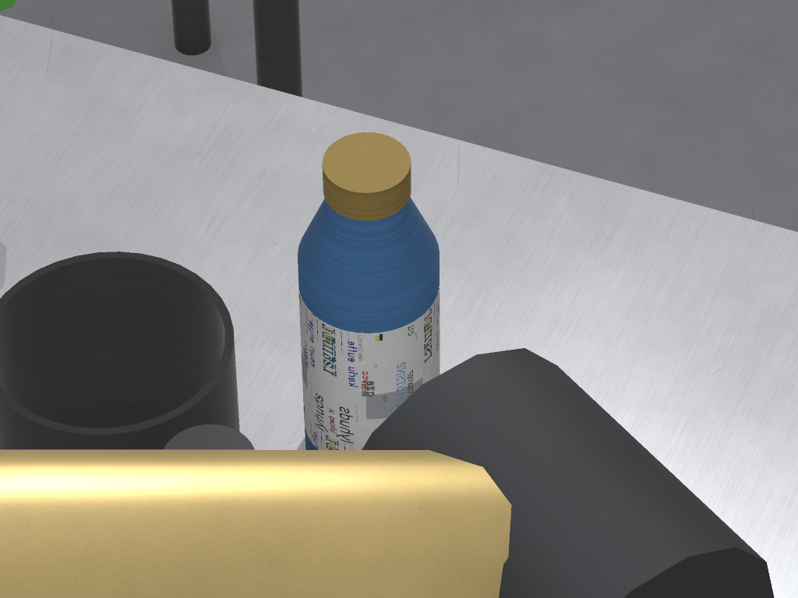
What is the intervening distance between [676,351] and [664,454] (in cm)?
5.2

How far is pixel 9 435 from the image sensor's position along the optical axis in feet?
3.872

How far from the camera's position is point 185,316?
122.6 cm

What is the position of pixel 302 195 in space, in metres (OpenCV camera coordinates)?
(-0.038, -0.041, 1.380)

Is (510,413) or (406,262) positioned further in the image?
(406,262)

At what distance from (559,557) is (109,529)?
0.379 feet

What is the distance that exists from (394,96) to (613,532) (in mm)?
1745

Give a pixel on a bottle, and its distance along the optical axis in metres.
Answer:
(365, 294), 1.197 metres

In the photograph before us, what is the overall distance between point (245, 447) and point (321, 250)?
114mm

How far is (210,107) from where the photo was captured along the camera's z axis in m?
1.417

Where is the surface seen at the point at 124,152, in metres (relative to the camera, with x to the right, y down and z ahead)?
(-0.110, -0.059, 1.398)

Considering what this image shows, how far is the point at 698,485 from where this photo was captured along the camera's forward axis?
1271 millimetres

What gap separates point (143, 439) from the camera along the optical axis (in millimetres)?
1163

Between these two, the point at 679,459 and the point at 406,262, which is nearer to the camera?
the point at 406,262

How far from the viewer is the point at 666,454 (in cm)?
128.2

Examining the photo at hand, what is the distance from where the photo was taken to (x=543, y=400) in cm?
91.1

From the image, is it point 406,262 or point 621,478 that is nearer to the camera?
point 621,478

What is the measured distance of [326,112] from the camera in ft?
4.639
